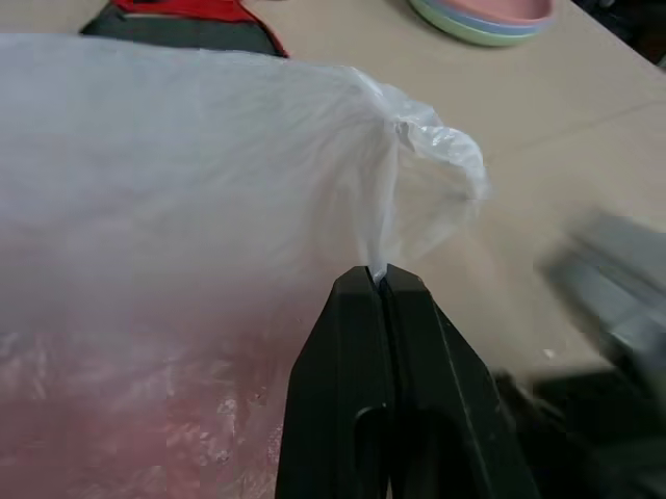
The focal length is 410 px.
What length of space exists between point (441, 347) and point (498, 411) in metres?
0.012

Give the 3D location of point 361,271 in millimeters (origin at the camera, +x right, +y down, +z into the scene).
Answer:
(6, 5, 89)

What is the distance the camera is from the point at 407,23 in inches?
17.64

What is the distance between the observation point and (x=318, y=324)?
71 mm

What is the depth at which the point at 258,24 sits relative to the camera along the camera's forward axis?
14.79 inches

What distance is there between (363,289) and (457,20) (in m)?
0.462

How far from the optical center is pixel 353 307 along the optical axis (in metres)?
0.073

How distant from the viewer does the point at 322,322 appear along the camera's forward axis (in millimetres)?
71

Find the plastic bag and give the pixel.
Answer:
(199, 177)

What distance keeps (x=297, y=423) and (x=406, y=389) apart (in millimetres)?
16

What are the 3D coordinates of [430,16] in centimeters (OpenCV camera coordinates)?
(10.8, -26.1, 45.3)

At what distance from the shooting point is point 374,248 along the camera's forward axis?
10.5cm

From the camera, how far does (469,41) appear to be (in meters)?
0.452

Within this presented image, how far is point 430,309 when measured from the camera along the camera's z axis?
72mm
